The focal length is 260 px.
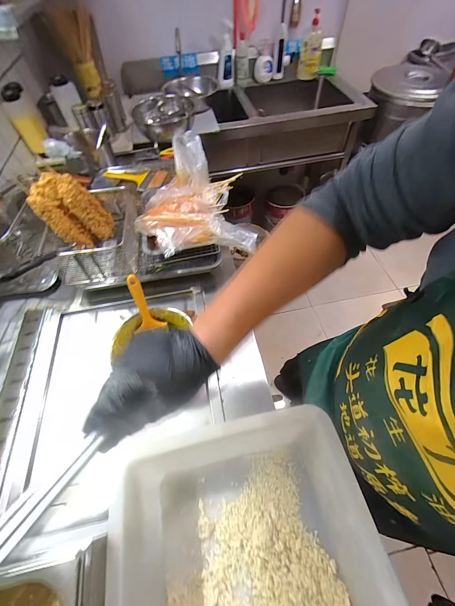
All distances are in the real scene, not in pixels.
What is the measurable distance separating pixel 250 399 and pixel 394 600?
1.227ft

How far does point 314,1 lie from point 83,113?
177.7 centimetres

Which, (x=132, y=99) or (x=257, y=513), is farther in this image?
(x=132, y=99)

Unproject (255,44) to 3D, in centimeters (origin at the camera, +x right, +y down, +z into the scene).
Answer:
(17.3, -162.1, 164.4)

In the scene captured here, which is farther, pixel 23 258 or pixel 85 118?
pixel 85 118

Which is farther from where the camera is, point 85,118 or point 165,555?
point 85,118

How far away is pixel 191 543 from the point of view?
0.43 metres

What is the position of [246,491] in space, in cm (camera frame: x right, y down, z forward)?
(3.2, 32.8, 45.8)

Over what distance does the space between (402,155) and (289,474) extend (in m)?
0.50

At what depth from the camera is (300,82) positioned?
1797 millimetres

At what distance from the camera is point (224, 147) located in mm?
1462

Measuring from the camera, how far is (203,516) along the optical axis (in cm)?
43.4

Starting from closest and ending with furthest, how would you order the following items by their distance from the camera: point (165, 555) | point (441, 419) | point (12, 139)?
point (441, 419) < point (165, 555) < point (12, 139)

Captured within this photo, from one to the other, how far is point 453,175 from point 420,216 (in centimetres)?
4.5

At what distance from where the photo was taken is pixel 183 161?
82.6 cm

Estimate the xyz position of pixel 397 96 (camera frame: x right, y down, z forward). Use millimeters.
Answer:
(925, -1126, 1428)

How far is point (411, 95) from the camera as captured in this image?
143.3 centimetres

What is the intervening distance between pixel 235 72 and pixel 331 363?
1944mm

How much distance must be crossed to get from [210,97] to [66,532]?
181.5cm

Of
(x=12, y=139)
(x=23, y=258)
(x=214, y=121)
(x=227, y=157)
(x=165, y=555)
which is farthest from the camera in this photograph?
(x=227, y=157)

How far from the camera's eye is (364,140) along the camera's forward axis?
1684mm

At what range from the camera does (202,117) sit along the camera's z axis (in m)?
1.35

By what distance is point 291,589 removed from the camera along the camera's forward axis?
37.6 cm
